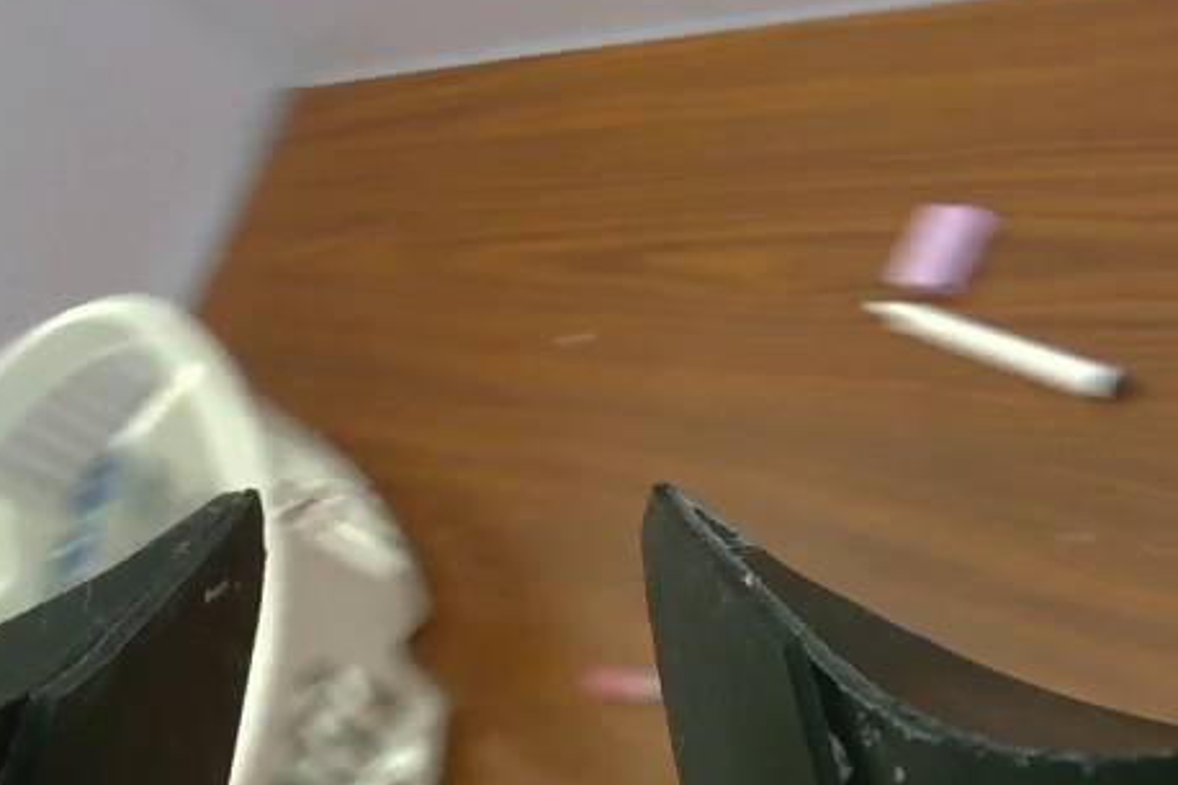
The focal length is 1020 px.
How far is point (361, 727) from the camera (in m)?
0.464
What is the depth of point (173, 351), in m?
0.511
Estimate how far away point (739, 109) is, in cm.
56.5
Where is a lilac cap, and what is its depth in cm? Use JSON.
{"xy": [937, 253], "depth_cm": 44.6}
